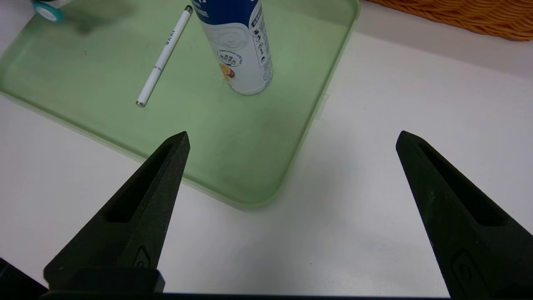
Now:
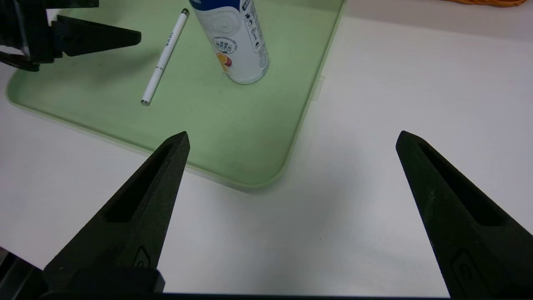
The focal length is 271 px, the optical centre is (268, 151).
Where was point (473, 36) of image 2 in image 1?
[481, 68]
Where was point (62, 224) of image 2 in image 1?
[45, 226]
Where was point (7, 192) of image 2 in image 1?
out of view
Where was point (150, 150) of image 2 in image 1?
[143, 156]
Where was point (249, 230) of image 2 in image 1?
[240, 248]
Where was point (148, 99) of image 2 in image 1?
[143, 100]
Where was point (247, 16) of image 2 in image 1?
[256, 32]
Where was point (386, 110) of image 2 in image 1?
[388, 136]
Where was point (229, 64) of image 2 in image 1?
[232, 75]
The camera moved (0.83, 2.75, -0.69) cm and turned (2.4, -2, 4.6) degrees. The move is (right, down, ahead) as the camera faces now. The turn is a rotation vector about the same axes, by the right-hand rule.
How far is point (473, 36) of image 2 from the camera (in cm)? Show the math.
Same point in image 1: (481, 68)
Lens distortion: small
Without the rotation = (481, 68) rotated by (-2.4, 2, -4.6) degrees = (487, 61)
Parallax in y = 61 - 36 = 25 px
Pixels from centre = 61 - 151 = -90 px
Depth = (focal length * move down - pixels from centre * move ahead) / parallax = (271 * 2.75 - (-90) * (-0.69)) / 25 = (745.25 - 62.1) / 25 = 683.15 / 25 = 27.3 cm
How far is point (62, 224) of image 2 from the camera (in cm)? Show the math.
Same point in image 1: (45, 226)
Lens distortion: small
Without the rotation = (45, 226) rotated by (-2.4, 2, -4.6) degrees = (65, 253)
Parallax in y = 253 - 224 = 29 px
Pixels from centre = 253 - 151 = 102 px
Depth = (focal length * move down - pixels from centre * move ahead) / parallax = (271 * 2.75 - 102 * (-0.69)) / 29 = (745.25 - (-70.38)) / 29 = 815.63 / 29 = 28.1 cm
